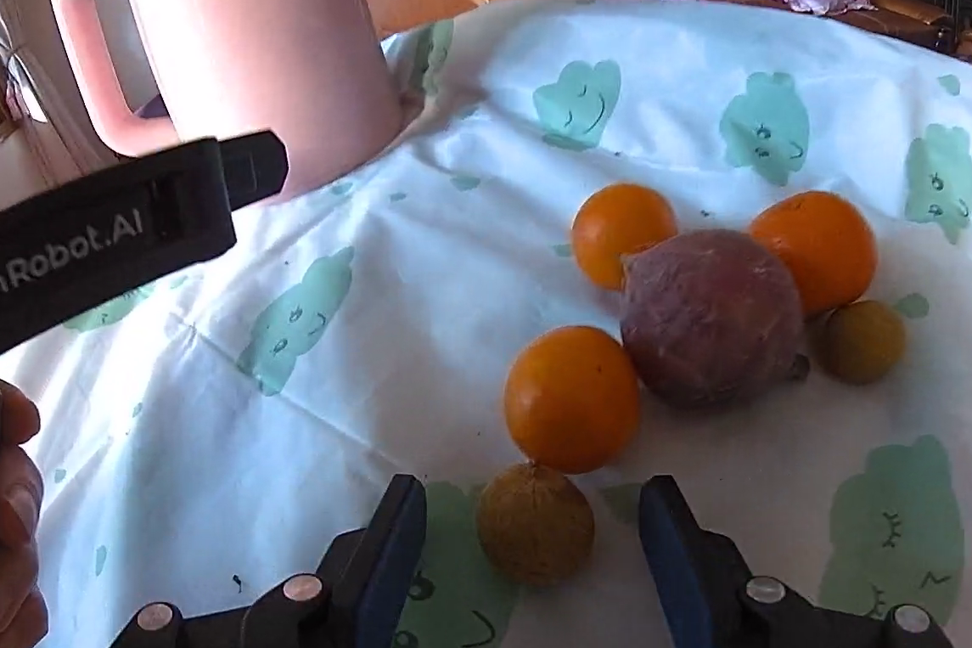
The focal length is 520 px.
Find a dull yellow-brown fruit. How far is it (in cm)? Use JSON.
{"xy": [534, 525], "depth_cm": 10.5}
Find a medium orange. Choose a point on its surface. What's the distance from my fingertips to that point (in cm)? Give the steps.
Where the fingertips would meet: pixel (533, 497), depth ≈ 12.9 cm
Medium orange: pixel (572, 395), depth ≈ 11.9 cm
Forward = object depth - fingertip depth = 11.9 - 12.9 = -1.0 cm
Right of the fingertips ≈ 0.9 cm
Down from the fingertips ≈ -2.7 cm
Total distance = sqrt(forward^2 + right^2 + down^2) = sqrt((-1.0)^2 + 0.9^2 + (-2.7)^2) = 3.0 cm
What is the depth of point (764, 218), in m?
0.142
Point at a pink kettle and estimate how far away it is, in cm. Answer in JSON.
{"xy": [218, 26], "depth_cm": 18.7}
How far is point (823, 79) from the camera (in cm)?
19.2
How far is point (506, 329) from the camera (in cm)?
16.8
